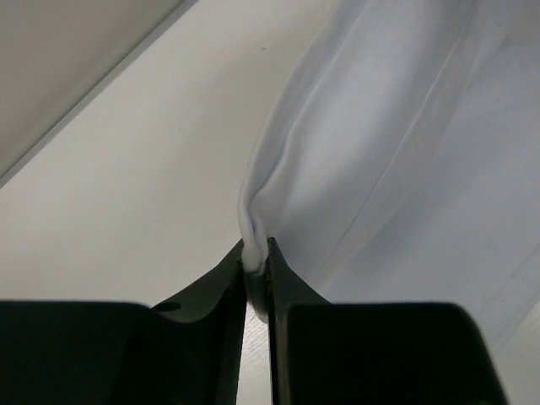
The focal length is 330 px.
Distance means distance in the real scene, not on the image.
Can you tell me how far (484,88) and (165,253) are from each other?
1.067ft

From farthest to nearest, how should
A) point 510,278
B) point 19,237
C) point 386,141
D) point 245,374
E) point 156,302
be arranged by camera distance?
point 19,237 > point 156,302 > point 245,374 > point 510,278 > point 386,141

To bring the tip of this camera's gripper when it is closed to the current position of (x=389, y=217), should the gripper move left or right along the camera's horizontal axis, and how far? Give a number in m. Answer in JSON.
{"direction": "right", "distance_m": 0.102}

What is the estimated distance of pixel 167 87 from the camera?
370 mm

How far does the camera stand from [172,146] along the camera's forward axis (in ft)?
1.18

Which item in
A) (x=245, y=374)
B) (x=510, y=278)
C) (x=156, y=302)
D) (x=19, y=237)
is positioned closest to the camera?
(x=510, y=278)

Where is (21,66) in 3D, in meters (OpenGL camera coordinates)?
(-0.250, 0.141, -0.330)

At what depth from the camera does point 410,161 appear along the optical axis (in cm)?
26.0

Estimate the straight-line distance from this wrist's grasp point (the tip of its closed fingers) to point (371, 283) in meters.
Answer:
0.16

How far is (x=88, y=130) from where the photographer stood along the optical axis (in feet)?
1.26

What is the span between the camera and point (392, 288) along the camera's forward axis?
0.27 meters

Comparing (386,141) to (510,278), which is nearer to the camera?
(386,141)

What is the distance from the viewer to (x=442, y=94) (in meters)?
0.26

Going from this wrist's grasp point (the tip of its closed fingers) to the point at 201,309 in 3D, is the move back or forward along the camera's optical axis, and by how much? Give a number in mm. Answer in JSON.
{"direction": "back", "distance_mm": 77}

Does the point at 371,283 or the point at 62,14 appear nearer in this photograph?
the point at 371,283

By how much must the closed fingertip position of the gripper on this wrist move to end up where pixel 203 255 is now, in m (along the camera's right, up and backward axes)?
(-0.061, -0.033, -0.185)

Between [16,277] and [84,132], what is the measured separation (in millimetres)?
183

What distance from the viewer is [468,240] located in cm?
26.4

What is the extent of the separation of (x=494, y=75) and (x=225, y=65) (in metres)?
0.25

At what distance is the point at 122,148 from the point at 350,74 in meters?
0.26

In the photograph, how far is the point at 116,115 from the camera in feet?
1.24

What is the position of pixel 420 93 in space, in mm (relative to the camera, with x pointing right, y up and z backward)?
(117, 87, -256)

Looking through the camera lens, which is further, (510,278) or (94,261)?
(94,261)

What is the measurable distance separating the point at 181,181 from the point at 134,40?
185mm

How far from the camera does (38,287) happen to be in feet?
1.21

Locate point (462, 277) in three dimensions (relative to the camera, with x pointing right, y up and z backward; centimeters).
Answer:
(15.5, -5.7, -26.3)

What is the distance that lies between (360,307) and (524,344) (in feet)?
1.07
